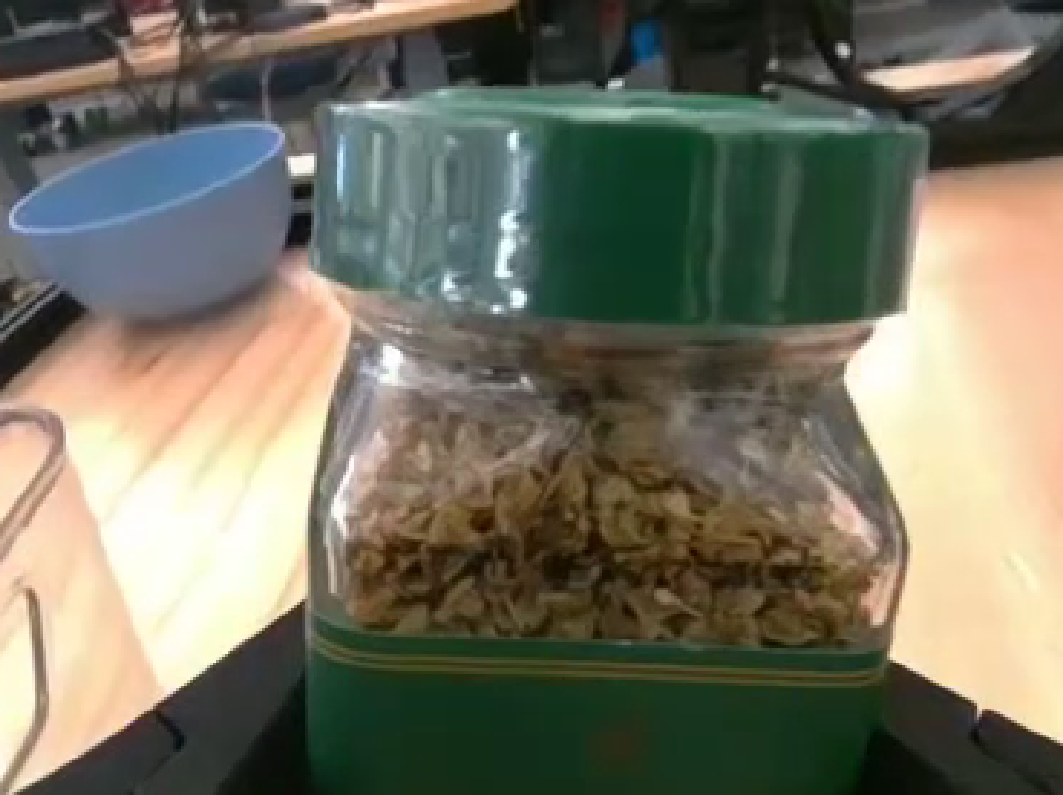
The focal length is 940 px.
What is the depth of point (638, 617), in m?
0.065
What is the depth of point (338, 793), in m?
0.072
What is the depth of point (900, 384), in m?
0.317
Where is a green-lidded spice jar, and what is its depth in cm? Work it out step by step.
Pixel: (609, 542)
Opposite edges: (313, 536), (903, 541)
Span in the image = sqrt((903 - 313)**2 + (541 - 536)**2) = 590 px
Physical span ~ 4.3 cm
Depth = focal length * physical span / span in the image = 940 * 4.3 / 590 = 6.9 cm
